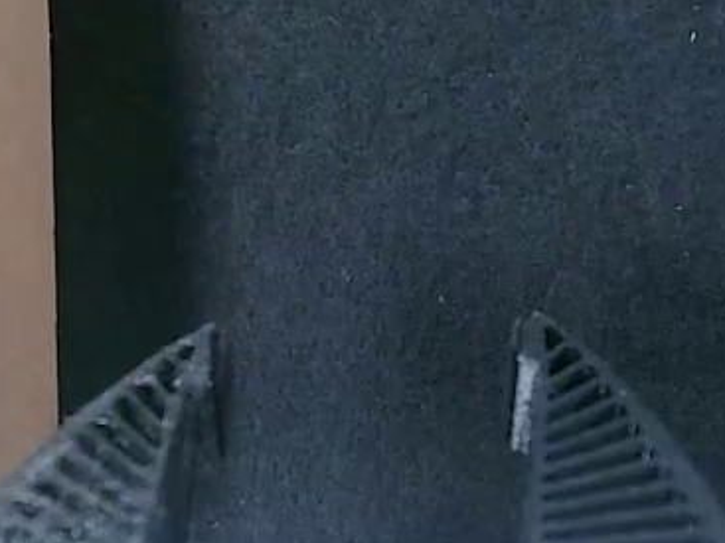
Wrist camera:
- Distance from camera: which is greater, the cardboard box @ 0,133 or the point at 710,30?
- the point at 710,30
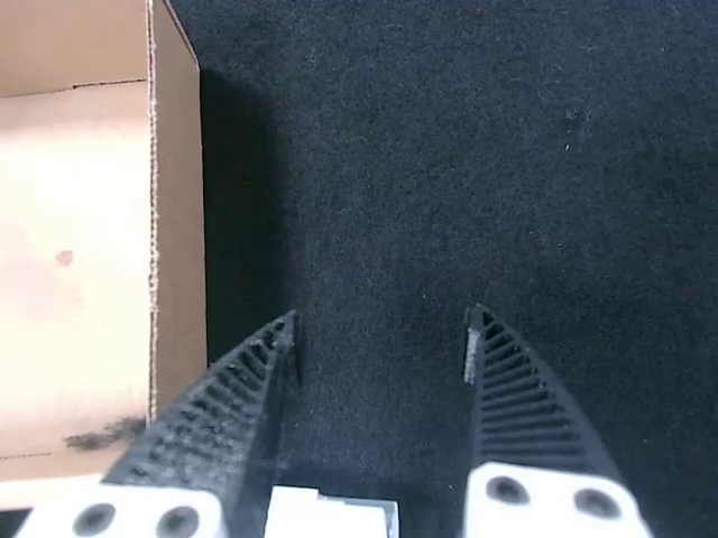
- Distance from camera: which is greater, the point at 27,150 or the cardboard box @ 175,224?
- the point at 27,150
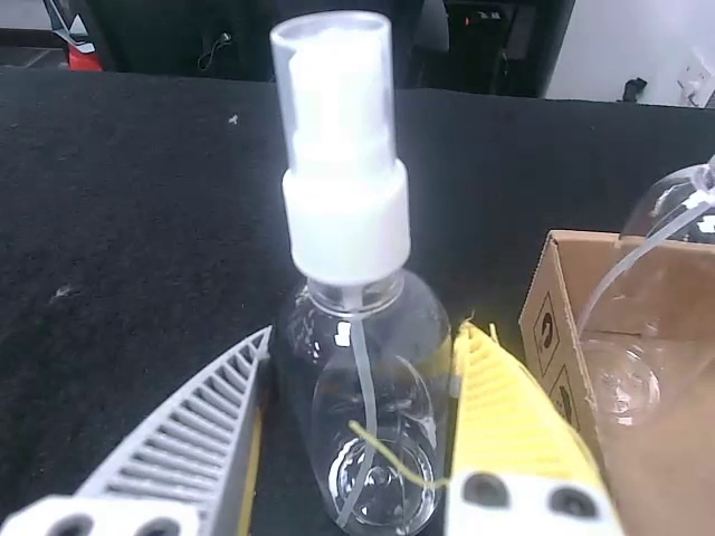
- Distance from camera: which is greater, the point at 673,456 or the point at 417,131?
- the point at 417,131
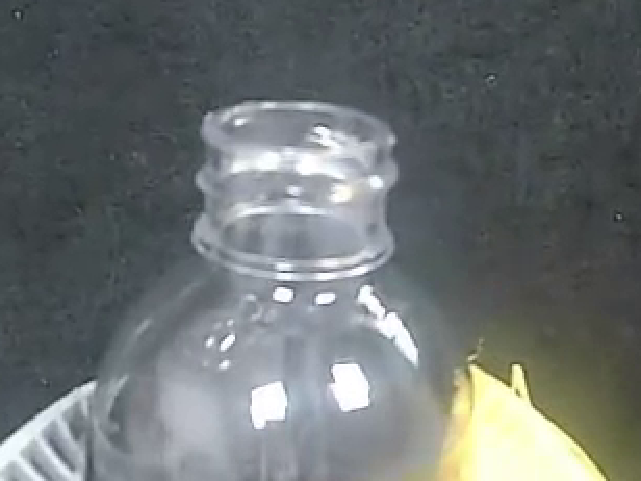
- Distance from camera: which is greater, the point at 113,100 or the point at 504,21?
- the point at 504,21
